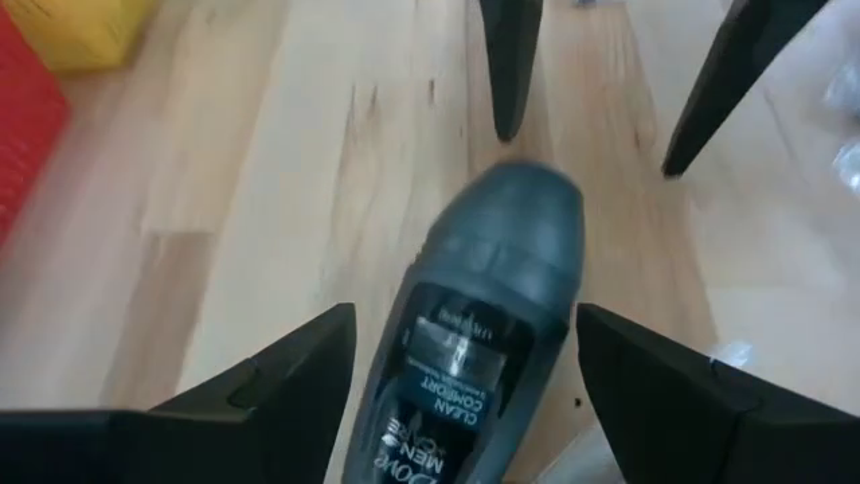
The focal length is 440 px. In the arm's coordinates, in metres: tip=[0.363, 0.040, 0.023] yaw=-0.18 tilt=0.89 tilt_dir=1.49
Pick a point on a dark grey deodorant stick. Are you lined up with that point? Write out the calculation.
Dark grey deodorant stick: pixel (469, 335)
Going straight down, the gripper lands at: (473, 321)
Error right in the image ~ -0.001 m
Error up in the image ~ -0.005 m
Image right, in the arm's axes = (cos(yaw), sin(yaw)) = (cos(-0.18), sin(-0.18)) = (0.984, -0.179)
Image up, in the arm's axes = (-sin(yaw), cos(yaw)) = (0.179, 0.984)
Move = error right * image right + error up * image up = -0.001 * (0.984, -0.179) + (-0.005) * (0.179, 0.984) = (-0.002, -0.005) m
Target = tip + move = (0.363, 0.040) + (-0.002, -0.005) = (0.361, 0.035) m
Length of the move = sqrt((-0.002)**2 + (-0.005)**2) = 0.005 m
Lined up (within 0.02 m)? 0.005 < 0.02, so yes
